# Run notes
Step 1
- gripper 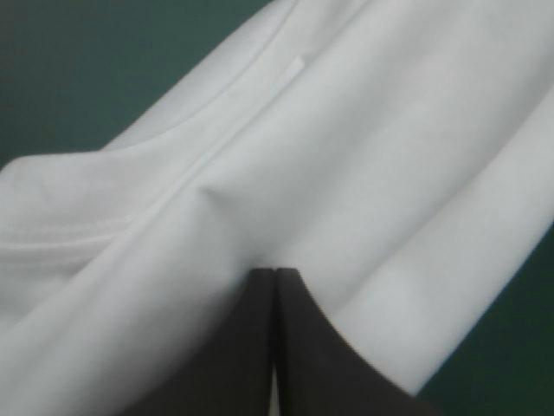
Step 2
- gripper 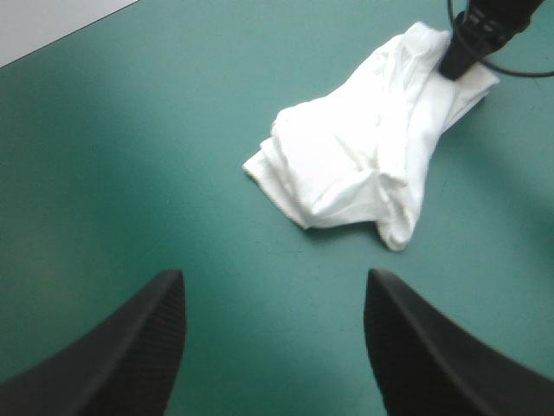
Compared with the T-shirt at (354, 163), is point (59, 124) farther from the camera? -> yes
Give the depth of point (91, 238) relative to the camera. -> 47.2 centimeters
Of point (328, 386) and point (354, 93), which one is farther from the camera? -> point (354, 93)
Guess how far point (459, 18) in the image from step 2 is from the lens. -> 42.6 centimeters
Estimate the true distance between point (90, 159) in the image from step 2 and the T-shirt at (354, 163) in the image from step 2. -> 31.1 centimeters
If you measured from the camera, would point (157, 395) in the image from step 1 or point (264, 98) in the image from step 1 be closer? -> point (157, 395) in the image from step 1
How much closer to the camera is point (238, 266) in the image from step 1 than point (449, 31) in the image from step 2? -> 42.2 centimeters
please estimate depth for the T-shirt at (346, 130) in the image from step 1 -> 12.4 centimeters
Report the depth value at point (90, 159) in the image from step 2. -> 51.3 centimeters
